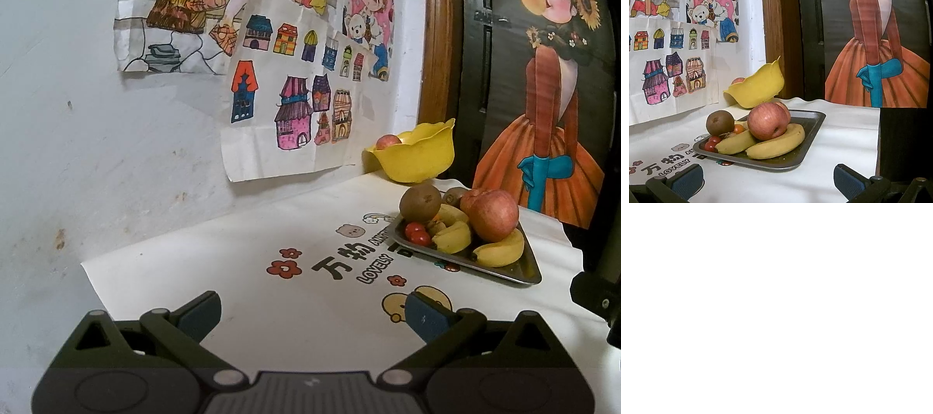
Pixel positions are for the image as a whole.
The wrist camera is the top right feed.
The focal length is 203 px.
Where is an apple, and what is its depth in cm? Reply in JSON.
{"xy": [766, 122], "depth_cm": 32.5}
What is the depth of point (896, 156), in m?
0.96
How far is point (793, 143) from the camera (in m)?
0.34
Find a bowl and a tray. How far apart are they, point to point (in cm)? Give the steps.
Bowl: pixel (758, 89), depth ≈ 59.5 cm
Tray: pixel (807, 143), depth ≈ 34.6 cm
Offset across the image ≈ 16.1 cm
Depth offset = 59.5 − 34.6 = 24.9 cm
Total distance = √(offset across the image² + depth offset²) = √(16.1² + 24.9²) = 29.7 cm
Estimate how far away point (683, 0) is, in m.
0.48
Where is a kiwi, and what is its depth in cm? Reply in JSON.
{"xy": [720, 122], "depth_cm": 36.9}
